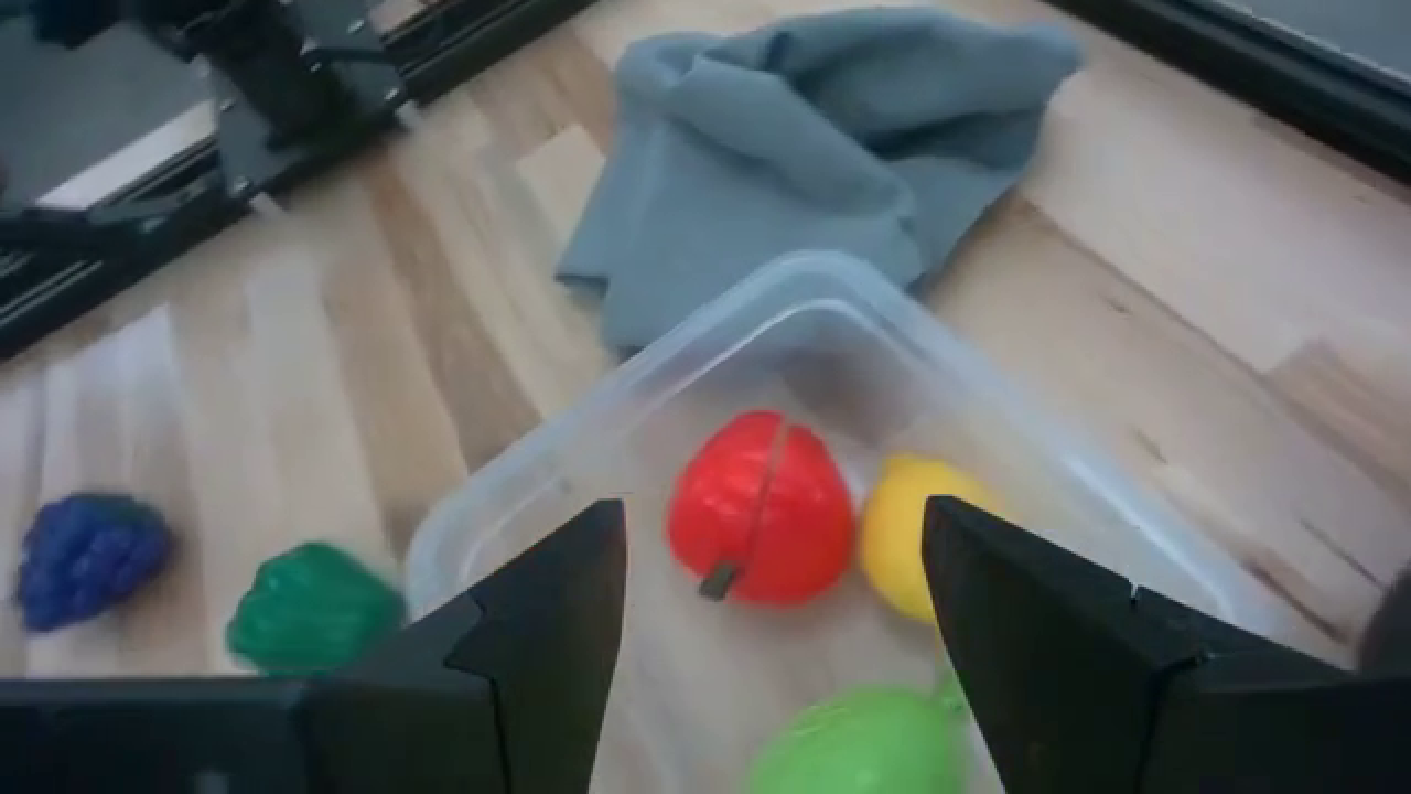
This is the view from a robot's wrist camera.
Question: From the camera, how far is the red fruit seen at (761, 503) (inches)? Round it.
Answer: roughly 8 inches

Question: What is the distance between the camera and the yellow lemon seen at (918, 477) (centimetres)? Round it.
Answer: roughly 22 centimetres

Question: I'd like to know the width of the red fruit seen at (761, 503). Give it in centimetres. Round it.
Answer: roughly 5 centimetres

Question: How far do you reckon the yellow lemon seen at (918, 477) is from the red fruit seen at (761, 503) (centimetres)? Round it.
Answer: roughly 5 centimetres

